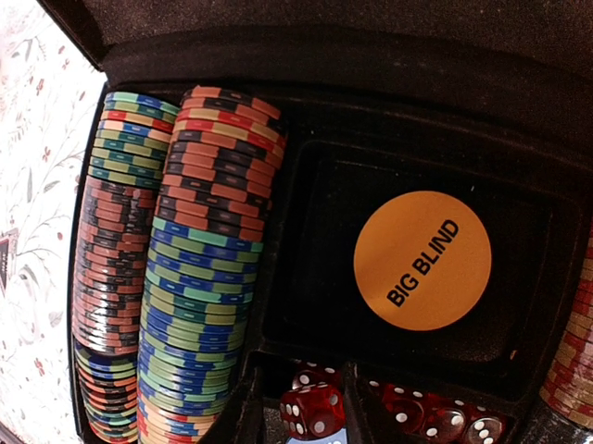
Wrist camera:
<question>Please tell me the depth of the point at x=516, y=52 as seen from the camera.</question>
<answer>6.3 centimetres.</answer>
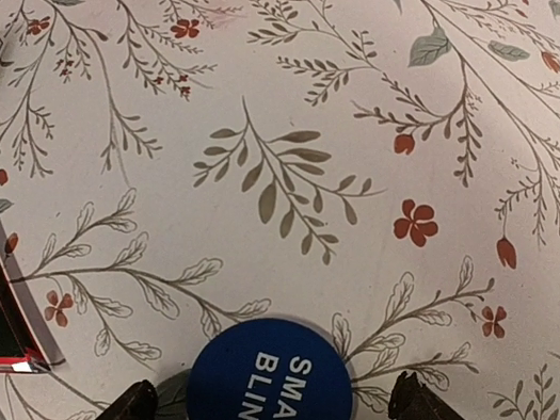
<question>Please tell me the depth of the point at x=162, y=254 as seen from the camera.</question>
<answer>11.1 centimetres.</answer>
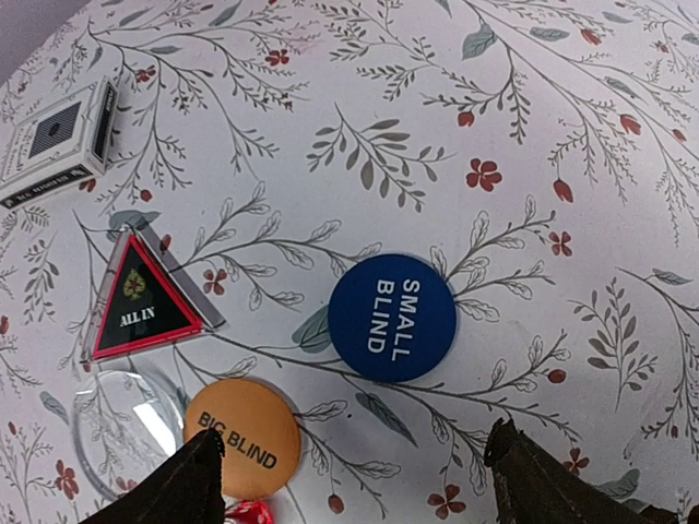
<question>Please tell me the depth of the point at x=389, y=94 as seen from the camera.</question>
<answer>17.0 centimetres.</answer>
